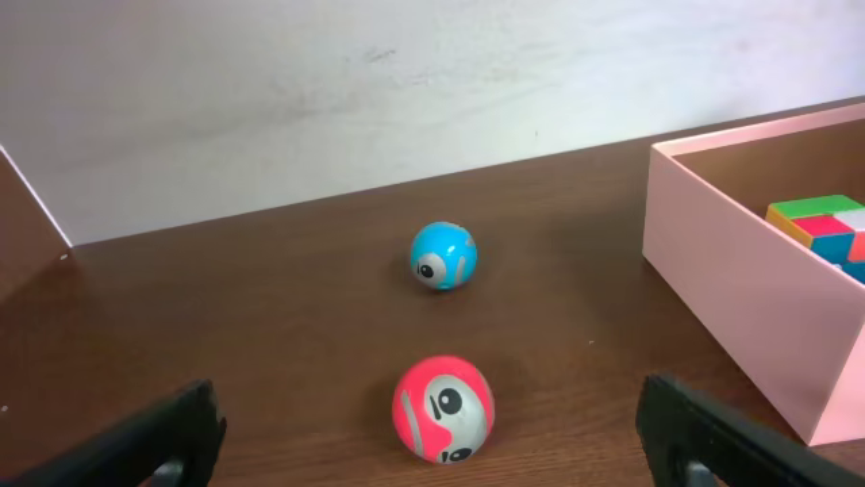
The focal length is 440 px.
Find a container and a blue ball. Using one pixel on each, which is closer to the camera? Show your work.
Container: at (744, 311), depth ≈ 26.0 cm
Blue ball: at (443, 254), depth ≈ 36.7 cm
Depths: 26.0 < 36.7
Closer: container
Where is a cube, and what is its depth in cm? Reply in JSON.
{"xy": [825, 226], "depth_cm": 29.6}
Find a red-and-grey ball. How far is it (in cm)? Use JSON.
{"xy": [443, 409], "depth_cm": 22.7}
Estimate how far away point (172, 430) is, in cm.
7.8
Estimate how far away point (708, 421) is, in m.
0.072
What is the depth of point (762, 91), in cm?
58.5
